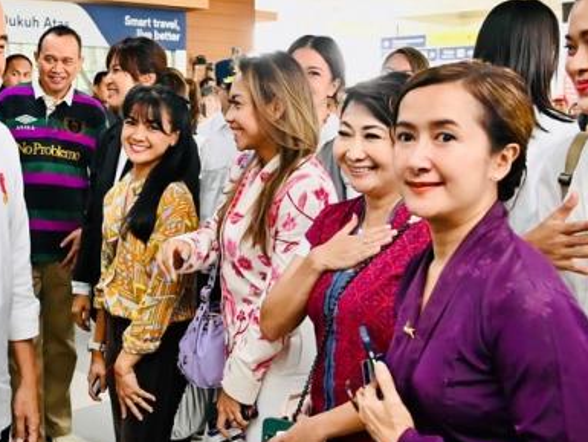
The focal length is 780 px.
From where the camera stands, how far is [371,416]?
115cm

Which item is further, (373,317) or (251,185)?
(251,185)

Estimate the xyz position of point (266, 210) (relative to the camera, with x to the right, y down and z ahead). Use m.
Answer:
(-0.07, -0.03, 2.01)

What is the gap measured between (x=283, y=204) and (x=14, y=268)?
2.21ft

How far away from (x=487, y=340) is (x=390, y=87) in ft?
2.79

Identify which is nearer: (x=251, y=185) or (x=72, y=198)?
(x=251, y=185)

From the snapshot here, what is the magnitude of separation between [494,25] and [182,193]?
1.04m

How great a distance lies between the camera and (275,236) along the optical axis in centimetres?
199

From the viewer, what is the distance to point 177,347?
2424 millimetres

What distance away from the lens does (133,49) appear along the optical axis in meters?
3.34

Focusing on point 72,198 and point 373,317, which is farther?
point 72,198

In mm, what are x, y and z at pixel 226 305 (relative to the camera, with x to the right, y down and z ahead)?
(-182, 227, 2107)

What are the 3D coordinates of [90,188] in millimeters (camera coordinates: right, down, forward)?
(-854, -135, 3251)

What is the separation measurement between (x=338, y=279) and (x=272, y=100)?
0.70 metres

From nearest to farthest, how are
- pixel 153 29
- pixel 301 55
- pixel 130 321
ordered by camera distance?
1. pixel 130 321
2. pixel 301 55
3. pixel 153 29

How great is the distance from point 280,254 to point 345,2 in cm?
1339

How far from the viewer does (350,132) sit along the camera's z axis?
1.78 meters

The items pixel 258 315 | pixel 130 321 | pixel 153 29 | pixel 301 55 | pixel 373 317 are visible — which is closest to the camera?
pixel 373 317

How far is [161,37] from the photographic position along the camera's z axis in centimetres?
894

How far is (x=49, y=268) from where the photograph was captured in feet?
10.9

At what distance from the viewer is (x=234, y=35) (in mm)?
10789

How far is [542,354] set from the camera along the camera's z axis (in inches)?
39.2

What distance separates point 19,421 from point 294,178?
899 mm
